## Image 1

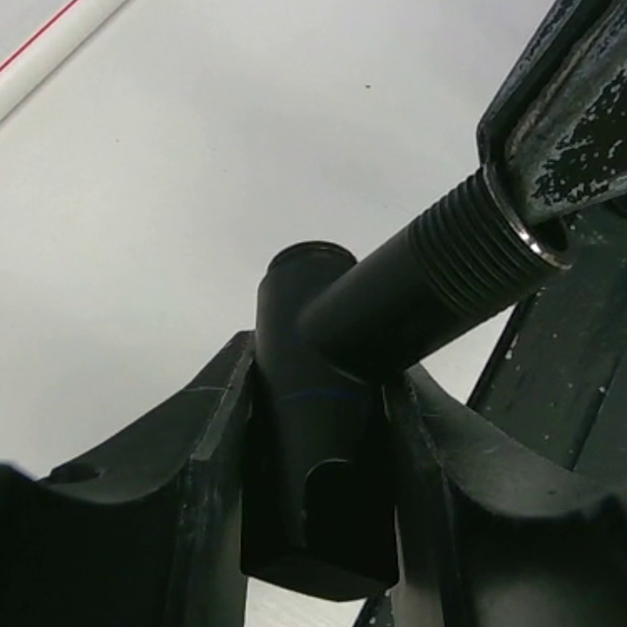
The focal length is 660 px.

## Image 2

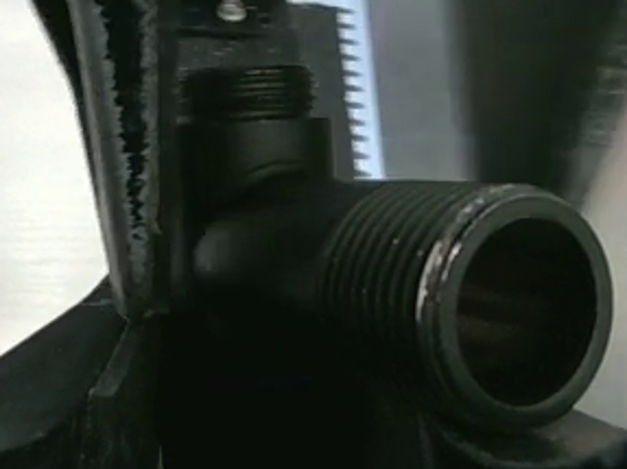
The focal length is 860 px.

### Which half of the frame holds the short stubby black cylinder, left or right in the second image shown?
Right.

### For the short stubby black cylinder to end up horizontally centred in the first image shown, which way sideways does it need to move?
Left.

